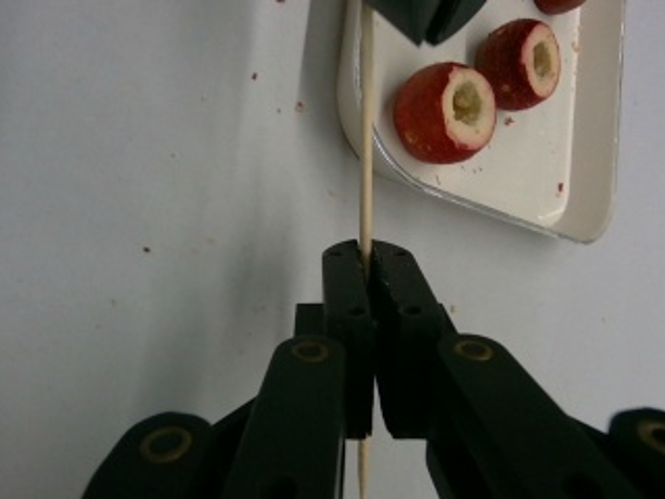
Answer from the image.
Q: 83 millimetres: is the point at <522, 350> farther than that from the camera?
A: yes
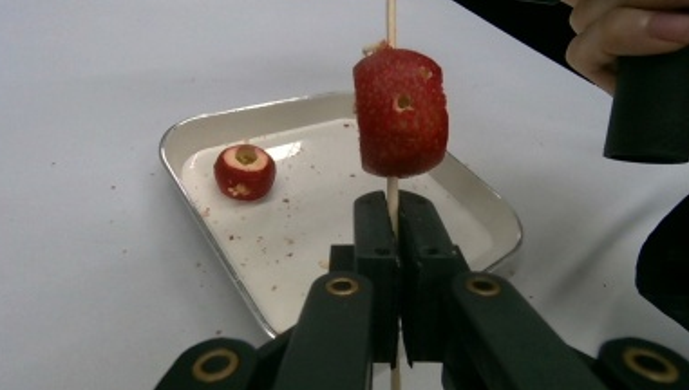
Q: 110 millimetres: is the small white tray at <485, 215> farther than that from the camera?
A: yes
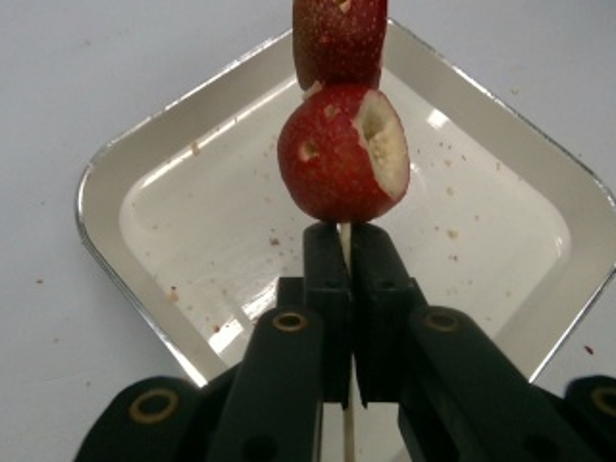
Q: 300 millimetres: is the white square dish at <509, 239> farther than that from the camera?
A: no
